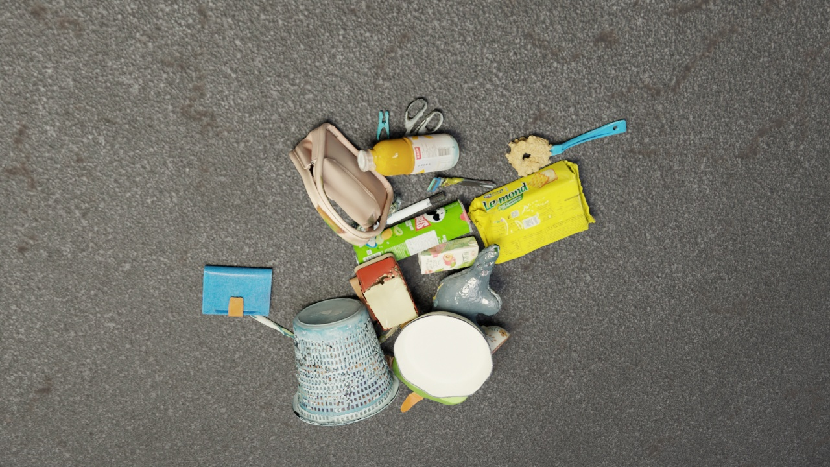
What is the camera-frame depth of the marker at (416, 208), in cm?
118.5
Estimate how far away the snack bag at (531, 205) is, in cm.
121.9
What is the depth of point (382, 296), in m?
1.140
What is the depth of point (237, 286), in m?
1.168
